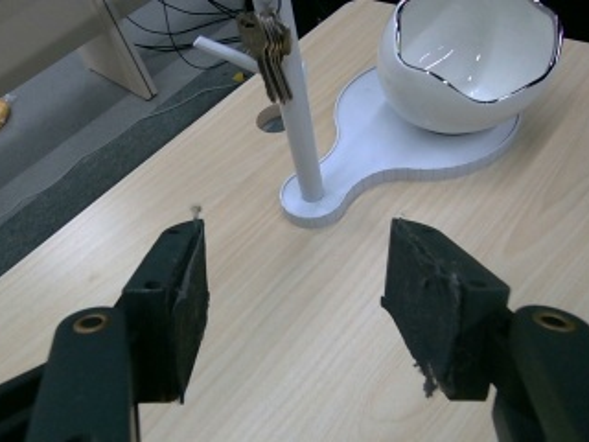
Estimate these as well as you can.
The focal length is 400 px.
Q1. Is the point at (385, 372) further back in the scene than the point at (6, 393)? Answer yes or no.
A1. Yes.

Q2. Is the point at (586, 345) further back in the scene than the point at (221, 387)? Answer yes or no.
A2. No.

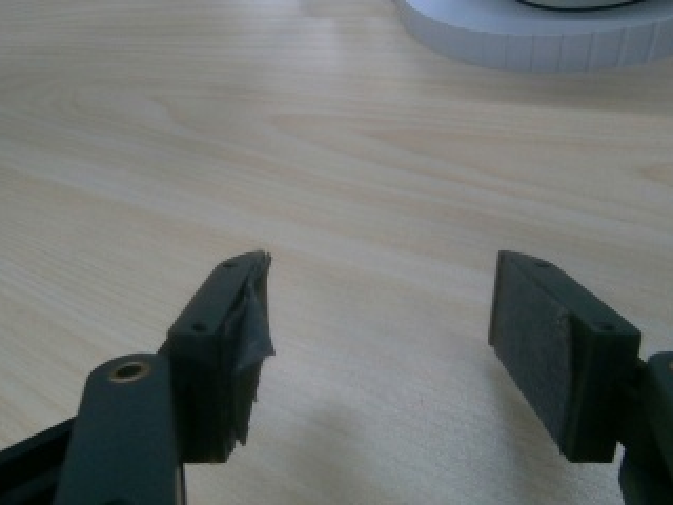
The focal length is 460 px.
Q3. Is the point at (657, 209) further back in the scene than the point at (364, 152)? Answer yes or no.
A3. No.

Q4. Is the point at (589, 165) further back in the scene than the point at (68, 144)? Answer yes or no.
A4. No.

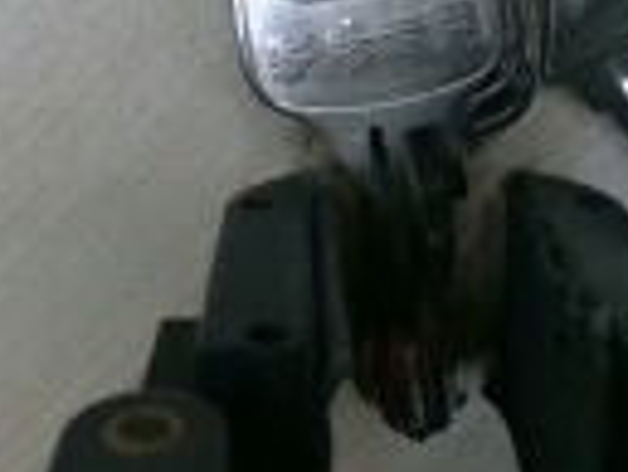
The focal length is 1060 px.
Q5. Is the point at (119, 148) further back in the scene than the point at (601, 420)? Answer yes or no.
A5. Yes.

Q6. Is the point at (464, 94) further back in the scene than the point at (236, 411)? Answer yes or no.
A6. Yes.

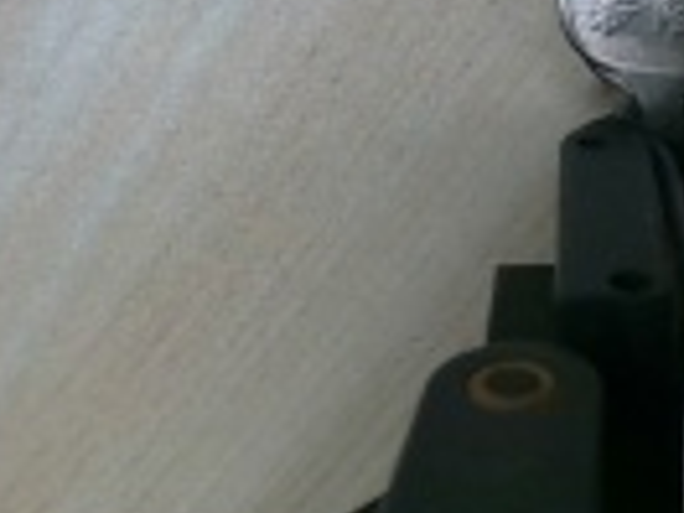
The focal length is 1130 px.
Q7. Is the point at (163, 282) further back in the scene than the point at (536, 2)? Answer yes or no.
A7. Yes.

